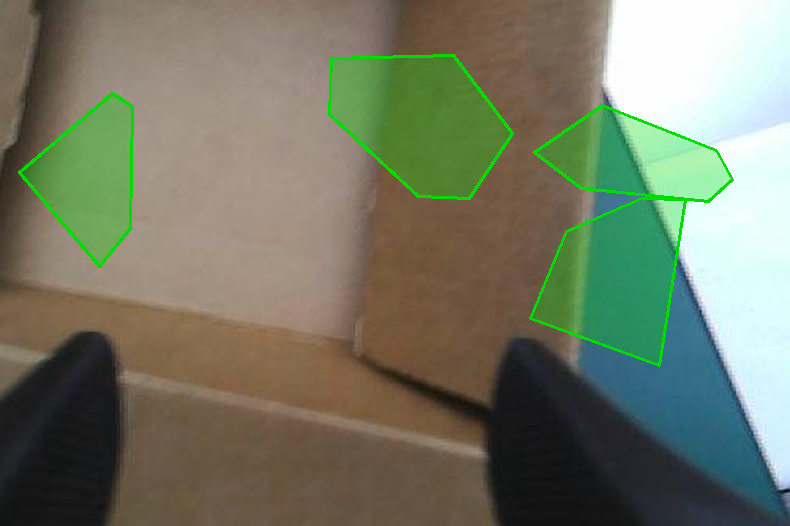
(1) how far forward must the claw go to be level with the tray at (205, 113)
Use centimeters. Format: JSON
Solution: {"value_cm": 23.7}
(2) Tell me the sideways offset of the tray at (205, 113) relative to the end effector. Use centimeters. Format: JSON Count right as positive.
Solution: {"right_cm": -4.3}
